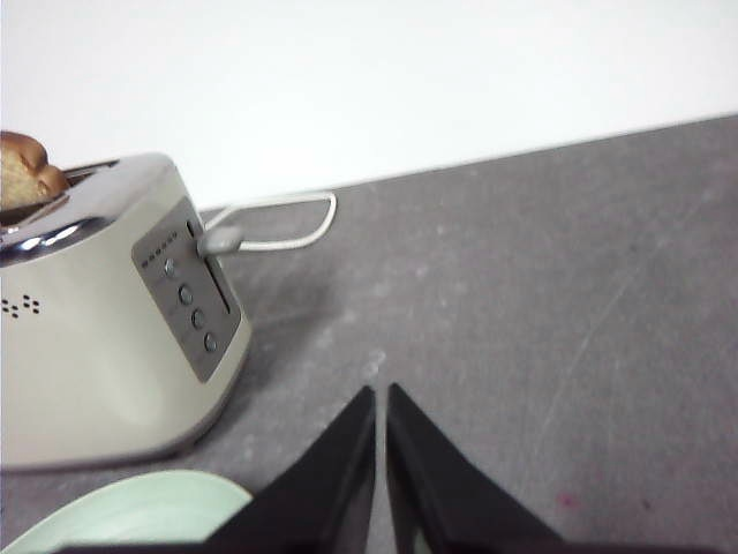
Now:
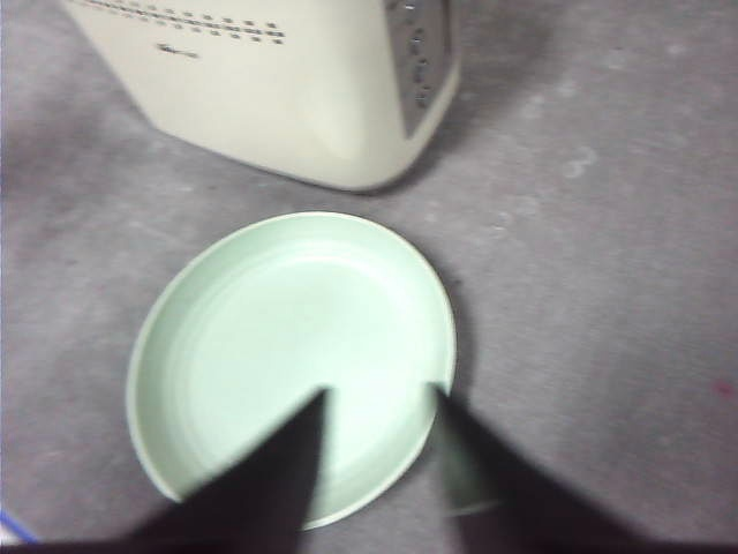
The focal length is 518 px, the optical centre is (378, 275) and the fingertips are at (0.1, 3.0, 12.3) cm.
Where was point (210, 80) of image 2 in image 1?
out of view
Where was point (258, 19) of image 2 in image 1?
[12, 294]
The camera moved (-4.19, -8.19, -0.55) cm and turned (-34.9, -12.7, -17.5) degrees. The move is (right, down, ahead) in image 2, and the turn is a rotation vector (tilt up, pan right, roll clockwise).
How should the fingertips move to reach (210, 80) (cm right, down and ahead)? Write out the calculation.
In image 1: out of view, so can't triangulate
Depth ≈ 32.2 cm
Right of the camera ≈ -10.3 cm
Down from the camera ≈ -12.0 cm
From the fingertips = (right, down, depth) − fingertips = (-10.3, -12.0, 32.2) − (0.1, 3.0, 12.3) = (-10.4, -15.0, 19.9) cm
Between the fingers? no
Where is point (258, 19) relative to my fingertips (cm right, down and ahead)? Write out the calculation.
In image 1: (12, 294)
Lens distortion: small
Without the rotation = (12, 294) rotated by (34.9, 12.7, 17.5) degrees = (163, -151)
Shift in y = -151 − 19 = -170 px
Pixels from centre = -151 − 275 = -426 px
Depth = (focal length × move down − pixels from centre × move ahead) ÷ shift = (518 × (-8.19) − (-426) × (-0.55)) ÷ (-170) = (-4242.42 − 234.3) ÷ (-170) = -4476.72 ÷ (-170) = 26.3 cm
Right of the camera = (x − centre x) × depth ÷ focal length = (258 − 378) × 26.3 ÷ 518 = -6.1 cm
Down from the camera = (y − centre y) × depth ÷ focal length = (19 − 275) × 26.3 ÷ 518 = -13.0 cm
From the fingertips = (right, down, depth) − fingertips = (-6.1, -13.0, 26.3) − (0.1, 3.0, 12.3) = (-6.2, -16.0, 14.0) cm
Between the fingers? no
